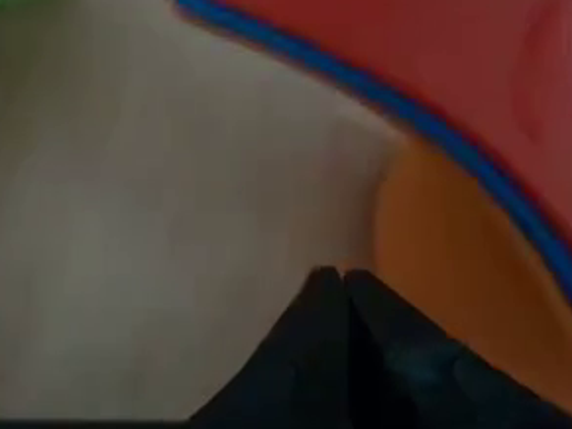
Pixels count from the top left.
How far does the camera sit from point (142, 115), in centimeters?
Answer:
12.7
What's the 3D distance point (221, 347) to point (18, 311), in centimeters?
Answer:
3.8
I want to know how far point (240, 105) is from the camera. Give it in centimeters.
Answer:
13.8
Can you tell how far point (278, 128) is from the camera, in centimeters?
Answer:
14.2
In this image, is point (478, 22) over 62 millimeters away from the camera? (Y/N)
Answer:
Y.
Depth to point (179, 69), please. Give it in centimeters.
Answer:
13.3
